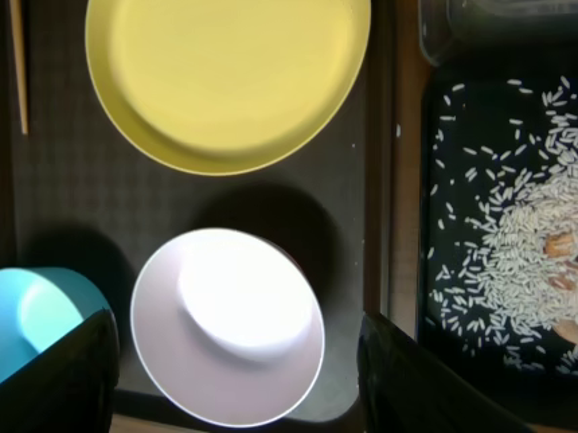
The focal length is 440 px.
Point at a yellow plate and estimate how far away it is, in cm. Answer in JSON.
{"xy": [226, 28], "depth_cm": 28.4}
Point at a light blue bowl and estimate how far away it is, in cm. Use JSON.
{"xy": [28, 304], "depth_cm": 35.0}
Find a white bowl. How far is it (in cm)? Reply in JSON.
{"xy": [226, 309], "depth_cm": 30.0}
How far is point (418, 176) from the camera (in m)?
0.257
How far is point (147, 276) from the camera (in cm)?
27.4
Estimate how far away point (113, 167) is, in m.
0.319
